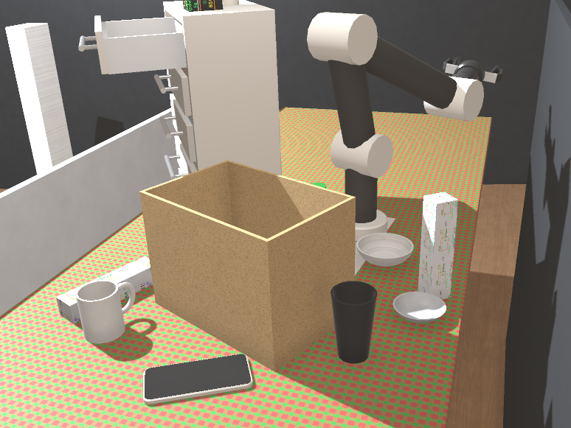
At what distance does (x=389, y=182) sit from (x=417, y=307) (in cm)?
61.1

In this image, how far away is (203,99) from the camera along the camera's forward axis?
1.131 m

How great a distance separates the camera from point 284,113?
229.7 cm

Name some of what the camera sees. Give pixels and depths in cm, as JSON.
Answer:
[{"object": "cup", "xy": [353, 319], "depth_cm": 88.4}, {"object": "mug", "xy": [103, 311], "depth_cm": 97.7}, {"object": "bowl", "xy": [384, 249], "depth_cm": 124.7}, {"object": "phone", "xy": [196, 379], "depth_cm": 89.4}]

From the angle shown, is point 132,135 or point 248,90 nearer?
point 248,90

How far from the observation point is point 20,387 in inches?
35.56

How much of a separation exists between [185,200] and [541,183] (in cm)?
92.9

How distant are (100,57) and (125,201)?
58.1cm

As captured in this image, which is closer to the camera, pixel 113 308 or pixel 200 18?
pixel 113 308

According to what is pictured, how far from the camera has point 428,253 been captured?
1.044 metres

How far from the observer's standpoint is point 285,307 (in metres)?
0.895

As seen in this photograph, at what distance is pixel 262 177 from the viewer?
42.76 inches

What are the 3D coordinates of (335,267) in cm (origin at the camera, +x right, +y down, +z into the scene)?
(7.9, 8.5, 96.5)

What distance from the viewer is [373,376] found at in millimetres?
896

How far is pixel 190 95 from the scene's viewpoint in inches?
44.12

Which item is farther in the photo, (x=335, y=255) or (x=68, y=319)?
(x=68, y=319)

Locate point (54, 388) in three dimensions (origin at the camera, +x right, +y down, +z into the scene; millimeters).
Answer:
(-343, 259, 899)

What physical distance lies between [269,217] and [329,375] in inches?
12.79
